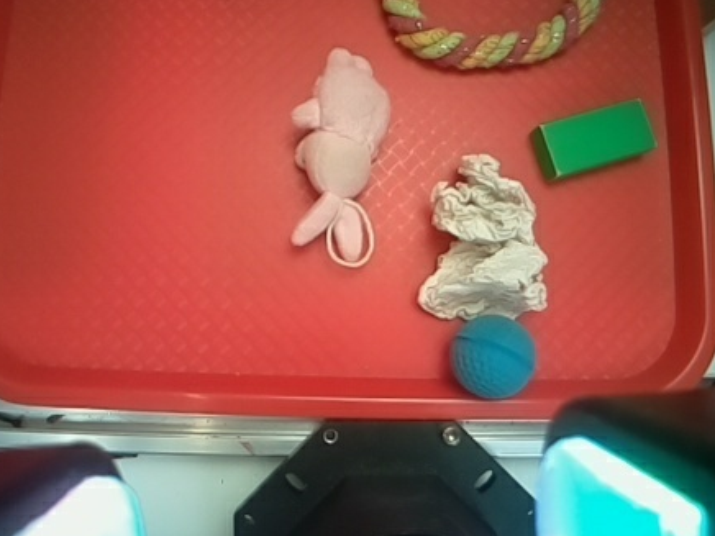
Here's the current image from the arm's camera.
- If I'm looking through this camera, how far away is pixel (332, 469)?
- The camera is 262 millimeters from pixel (332, 469).
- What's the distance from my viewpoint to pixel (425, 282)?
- Close to 279 millimeters.
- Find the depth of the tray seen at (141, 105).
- Estimated at 285 millimeters.
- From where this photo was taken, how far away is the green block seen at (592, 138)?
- About 286 millimeters from the camera.
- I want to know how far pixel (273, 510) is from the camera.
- The camera is 257 millimeters from pixel (273, 510).
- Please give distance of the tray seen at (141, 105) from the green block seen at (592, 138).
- Close to 242 millimeters.
